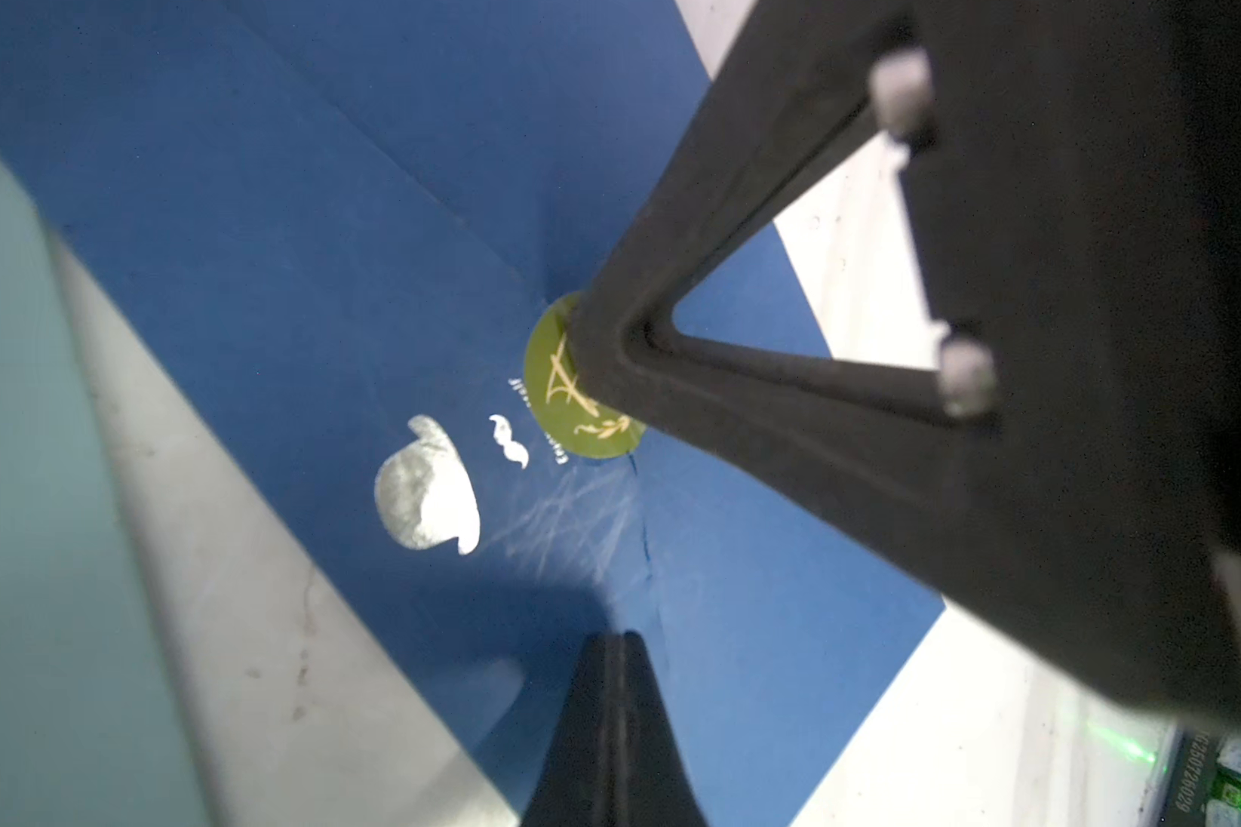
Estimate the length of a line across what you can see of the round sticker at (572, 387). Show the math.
Physical size ≈ 2.7 cm
Opposite edges: (539, 320), (608, 458)
Apparent size = √((608 − 539)² + (458 − 320)²) = 154 px
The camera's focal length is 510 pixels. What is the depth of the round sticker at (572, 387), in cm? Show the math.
Distance from the camera = focal length × physical size / apparent size = 510 × 2.7 / 154 = 8.9 cm
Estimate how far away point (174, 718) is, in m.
0.070
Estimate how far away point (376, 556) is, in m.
0.080
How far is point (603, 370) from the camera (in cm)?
8.5
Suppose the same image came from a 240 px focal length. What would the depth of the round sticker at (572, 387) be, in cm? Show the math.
Distance from the camera = focal length × physical size / apparent size = 240 × 2.7 / 154 = 4.2 cm
